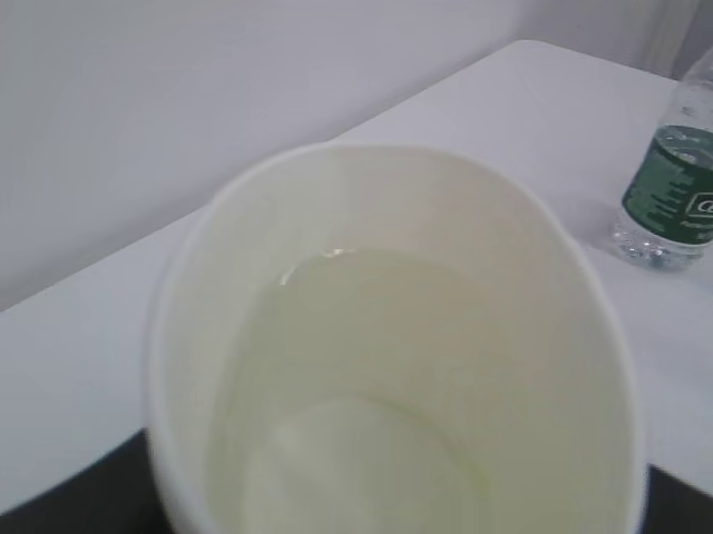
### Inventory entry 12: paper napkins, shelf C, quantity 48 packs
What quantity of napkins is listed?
48 packs

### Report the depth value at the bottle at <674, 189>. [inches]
13.2

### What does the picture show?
A close view into a white cup holding a clear or pale liquid, on a white surface with a clear, green-labelled bottle off to the right.

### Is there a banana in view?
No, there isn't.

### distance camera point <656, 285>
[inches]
13.8

